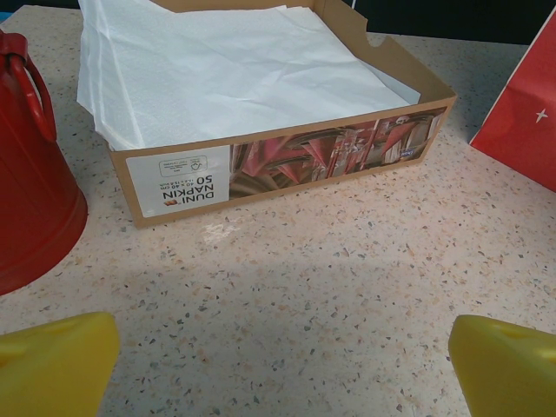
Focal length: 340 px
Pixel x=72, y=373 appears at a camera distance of 8 cm.
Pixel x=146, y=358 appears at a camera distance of 15 cm.
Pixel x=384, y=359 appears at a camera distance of 16 cm.
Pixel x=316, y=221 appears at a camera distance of 21 cm.
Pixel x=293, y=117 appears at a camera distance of 23 cm.
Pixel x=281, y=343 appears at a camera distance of 16 cm.
